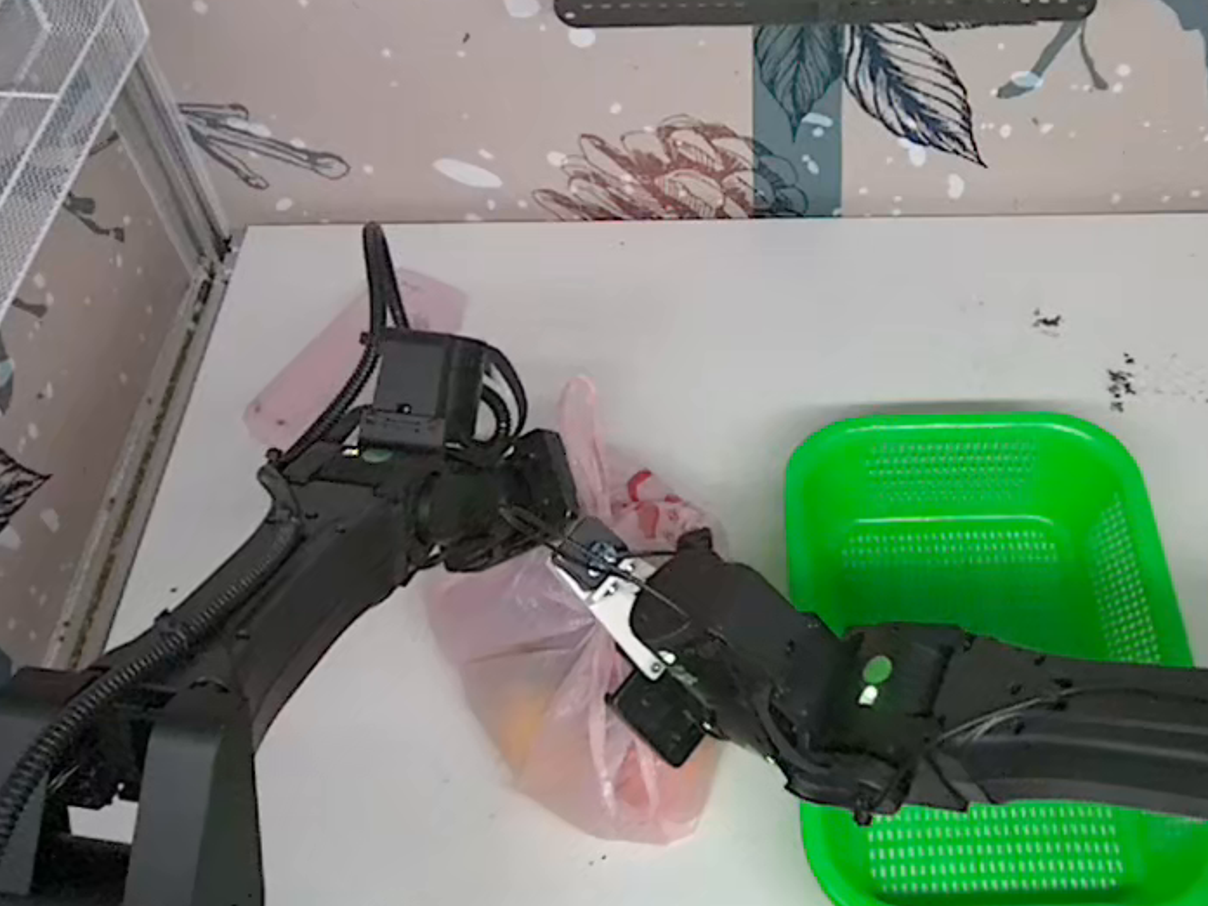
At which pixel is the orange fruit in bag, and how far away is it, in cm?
(519, 733), 85.9 cm
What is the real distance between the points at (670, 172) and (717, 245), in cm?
8.6
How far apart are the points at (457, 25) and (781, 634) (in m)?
0.712
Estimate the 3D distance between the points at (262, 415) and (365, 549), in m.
0.516
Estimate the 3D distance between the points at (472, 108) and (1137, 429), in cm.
67.5
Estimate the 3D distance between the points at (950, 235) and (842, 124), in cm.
15.7
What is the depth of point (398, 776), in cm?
90.1
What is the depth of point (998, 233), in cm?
124.8
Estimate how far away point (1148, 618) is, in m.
0.879
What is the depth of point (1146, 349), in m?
1.155
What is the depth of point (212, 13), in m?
1.112
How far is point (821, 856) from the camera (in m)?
0.767
